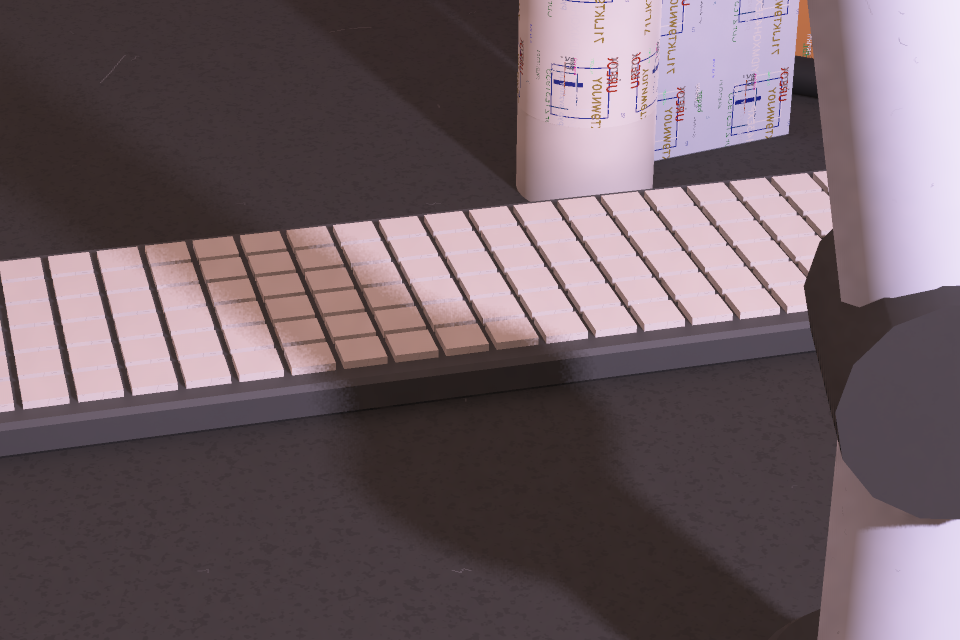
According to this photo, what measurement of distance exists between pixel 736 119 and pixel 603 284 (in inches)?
7.24

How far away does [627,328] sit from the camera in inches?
32.00

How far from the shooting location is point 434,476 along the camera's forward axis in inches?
29.61

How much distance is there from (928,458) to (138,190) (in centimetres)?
50.5

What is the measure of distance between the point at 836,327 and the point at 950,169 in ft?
0.179

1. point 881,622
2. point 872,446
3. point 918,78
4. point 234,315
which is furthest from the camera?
point 234,315

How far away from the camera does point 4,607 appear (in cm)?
68.4

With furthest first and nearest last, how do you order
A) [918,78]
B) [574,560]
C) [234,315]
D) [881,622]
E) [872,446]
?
[234,315] > [574,560] > [881,622] > [872,446] > [918,78]

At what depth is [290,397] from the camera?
0.777 m

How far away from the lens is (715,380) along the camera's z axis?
2.663ft

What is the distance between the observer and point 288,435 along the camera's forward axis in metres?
0.775

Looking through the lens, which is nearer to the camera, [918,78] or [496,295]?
[918,78]

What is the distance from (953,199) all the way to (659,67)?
0.465m

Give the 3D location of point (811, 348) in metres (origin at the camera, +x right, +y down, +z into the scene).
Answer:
(0.125, 0.011, 0.828)

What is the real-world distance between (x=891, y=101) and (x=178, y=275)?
40.9cm

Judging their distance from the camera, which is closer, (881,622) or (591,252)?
(881,622)

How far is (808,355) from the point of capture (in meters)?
0.829

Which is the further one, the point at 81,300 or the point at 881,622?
the point at 81,300

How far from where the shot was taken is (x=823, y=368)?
1.789 ft

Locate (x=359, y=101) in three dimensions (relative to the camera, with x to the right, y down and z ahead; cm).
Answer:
(-5.7, -10.4, 104.3)

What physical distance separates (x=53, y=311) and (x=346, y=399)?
12.5 centimetres

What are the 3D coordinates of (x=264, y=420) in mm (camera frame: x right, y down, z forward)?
(-77, 36, 779)

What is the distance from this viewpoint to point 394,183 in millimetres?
962
